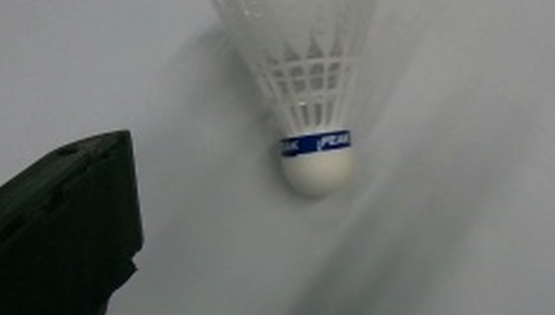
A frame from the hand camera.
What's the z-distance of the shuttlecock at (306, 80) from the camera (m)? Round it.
About 0.17 m.

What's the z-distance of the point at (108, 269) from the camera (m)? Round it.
About 0.08 m.

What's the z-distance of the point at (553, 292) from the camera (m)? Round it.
About 0.18 m.

